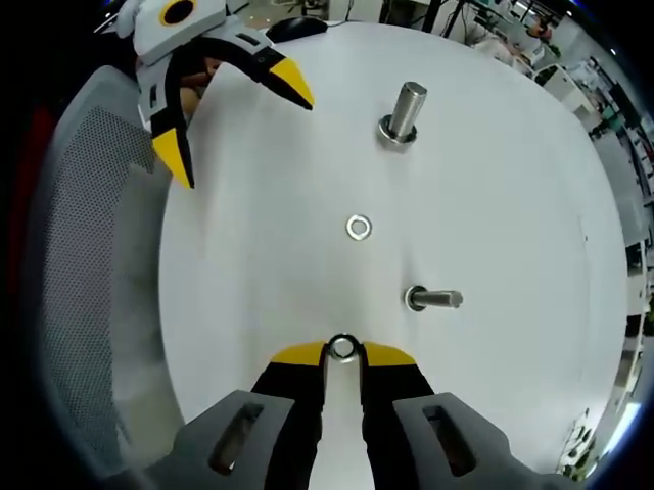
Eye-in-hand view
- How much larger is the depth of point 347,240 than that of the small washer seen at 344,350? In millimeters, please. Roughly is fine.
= 33
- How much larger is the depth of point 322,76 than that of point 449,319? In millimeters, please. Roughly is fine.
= 48
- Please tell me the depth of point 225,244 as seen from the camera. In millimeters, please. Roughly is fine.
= 158
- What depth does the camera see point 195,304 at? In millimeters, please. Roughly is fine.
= 148
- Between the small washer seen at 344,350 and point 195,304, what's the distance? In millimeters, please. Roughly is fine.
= 124
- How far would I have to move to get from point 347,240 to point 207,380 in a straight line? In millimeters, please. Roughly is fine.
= 167
